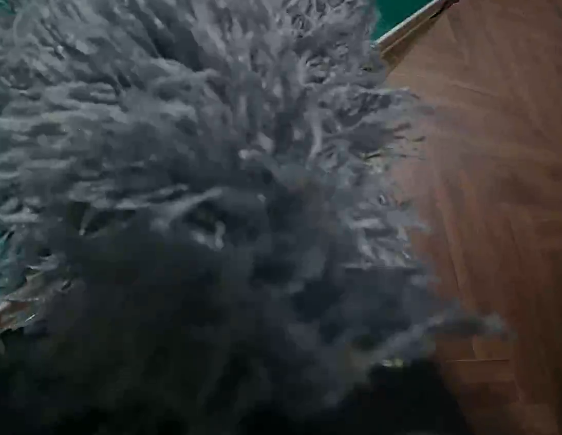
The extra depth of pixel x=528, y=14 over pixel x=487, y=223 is 2 ft.
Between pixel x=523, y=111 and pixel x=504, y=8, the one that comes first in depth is pixel x=523, y=111.
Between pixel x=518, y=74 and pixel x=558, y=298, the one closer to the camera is pixel x=558, y=298.
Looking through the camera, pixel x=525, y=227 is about 5 ft away.
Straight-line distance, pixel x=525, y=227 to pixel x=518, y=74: 2 ft.
